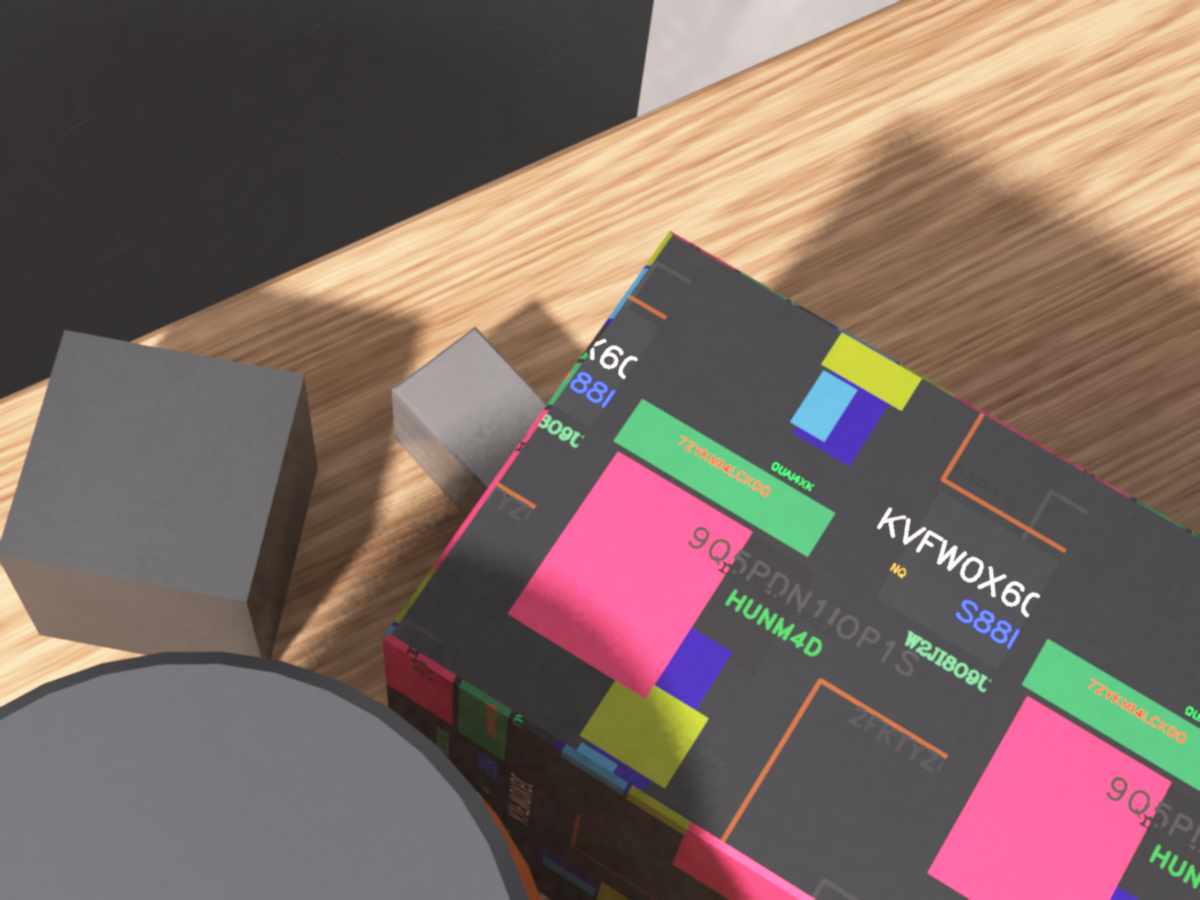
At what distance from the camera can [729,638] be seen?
27.0 centimetres

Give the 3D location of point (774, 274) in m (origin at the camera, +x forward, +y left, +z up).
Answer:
(0.383, -0.030, 0.030)

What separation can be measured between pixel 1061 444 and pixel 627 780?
14.0cm

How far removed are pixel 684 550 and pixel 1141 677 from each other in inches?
2.29

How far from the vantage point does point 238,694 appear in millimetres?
227

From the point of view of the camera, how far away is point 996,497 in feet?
0.92

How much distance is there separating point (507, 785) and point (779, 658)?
0.151 feet

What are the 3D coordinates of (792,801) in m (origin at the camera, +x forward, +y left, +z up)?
(0.262, -0.023, -0.042)

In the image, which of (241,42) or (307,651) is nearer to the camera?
(307,651)

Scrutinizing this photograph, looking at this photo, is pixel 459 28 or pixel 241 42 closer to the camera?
pixel 241 42

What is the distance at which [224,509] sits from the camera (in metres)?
0.32

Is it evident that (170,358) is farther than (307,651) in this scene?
No

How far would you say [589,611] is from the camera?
0.886 ft

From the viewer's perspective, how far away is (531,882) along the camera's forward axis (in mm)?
241

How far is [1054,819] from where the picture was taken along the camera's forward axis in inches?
10.37

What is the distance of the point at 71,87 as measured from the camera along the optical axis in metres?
0.74

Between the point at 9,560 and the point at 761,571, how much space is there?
0.11 meters
